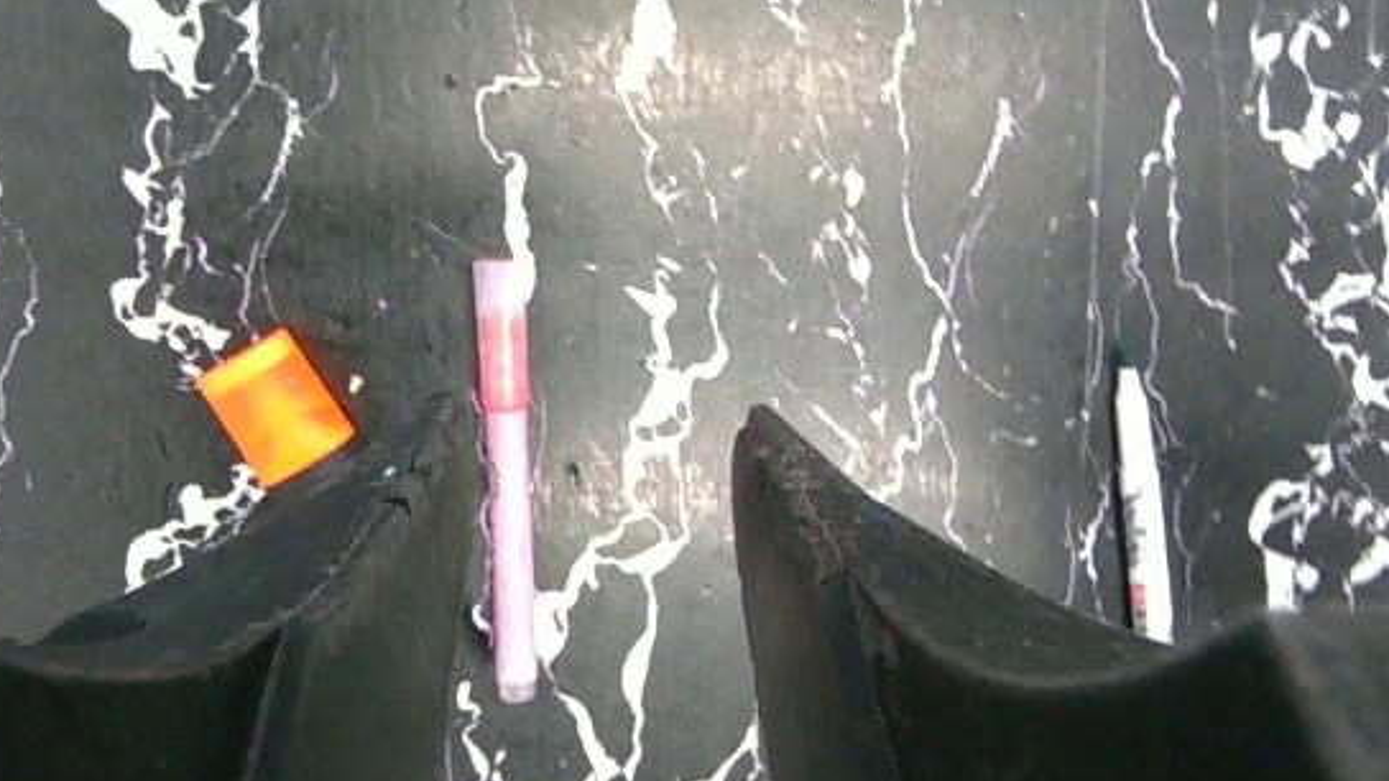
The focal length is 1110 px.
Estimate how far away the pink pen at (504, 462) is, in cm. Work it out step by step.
Real span ≈ 12.1 cm
Edges: (499, 258), (511, 702)
Apparent span = √((511 - 499)² + (702 - 258)²) = 444 px
Depth = focal length · real span / apparent span = 1110 · 12.1 / 444 = 30.2 cm
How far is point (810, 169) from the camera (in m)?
0.30
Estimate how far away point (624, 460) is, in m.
0.30
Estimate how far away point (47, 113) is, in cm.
27.6
